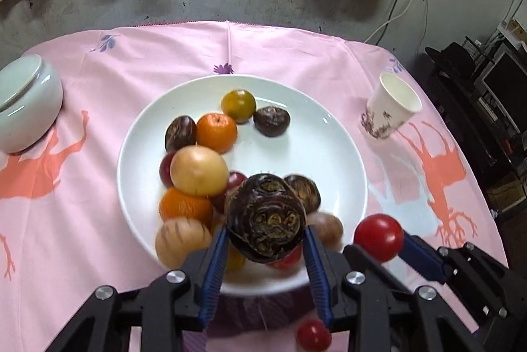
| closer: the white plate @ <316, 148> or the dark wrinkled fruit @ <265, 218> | dark wrinkled fruit |
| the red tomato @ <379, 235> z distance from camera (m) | 0.122 |
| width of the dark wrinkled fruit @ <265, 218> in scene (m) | 0.039 |
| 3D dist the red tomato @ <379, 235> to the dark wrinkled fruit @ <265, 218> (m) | 0.065 |
